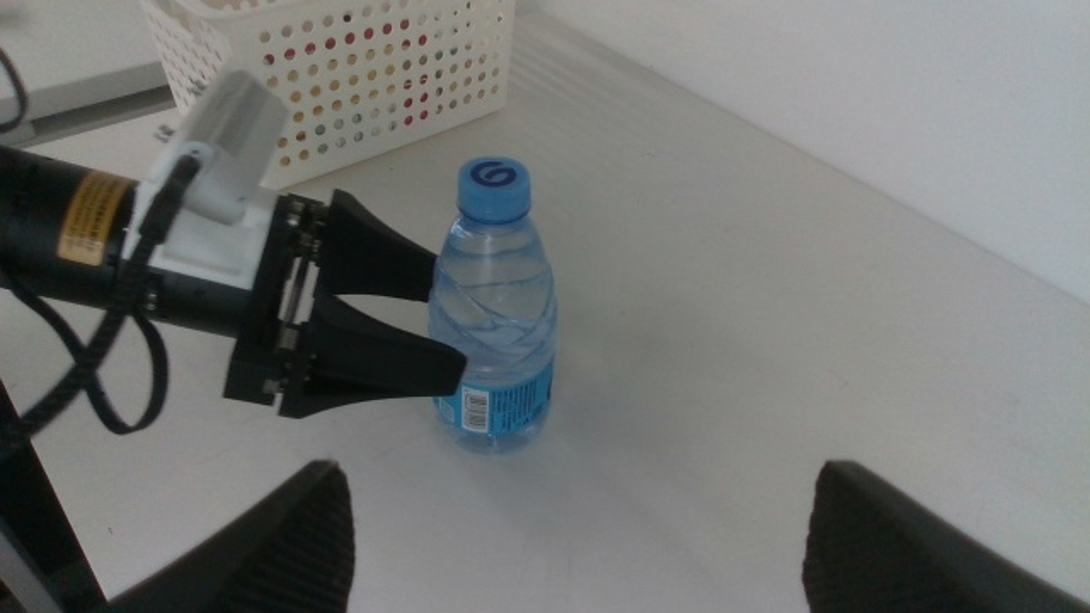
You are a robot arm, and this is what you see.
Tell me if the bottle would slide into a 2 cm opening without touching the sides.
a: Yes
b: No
b: No

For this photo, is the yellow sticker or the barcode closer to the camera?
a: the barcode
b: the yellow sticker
b: the yellow sticker

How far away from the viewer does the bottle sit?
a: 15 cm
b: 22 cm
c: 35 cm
c: 35 cm

